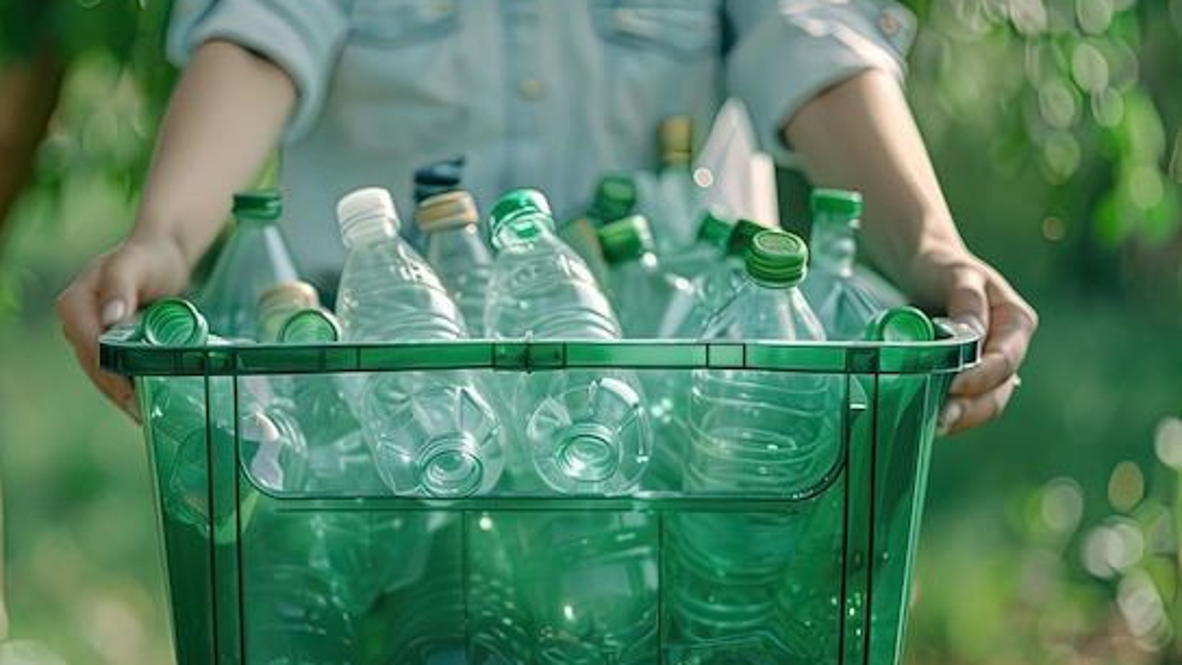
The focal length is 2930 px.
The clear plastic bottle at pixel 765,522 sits 1.53 meters from the camera.
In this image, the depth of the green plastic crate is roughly 1.53 meters.
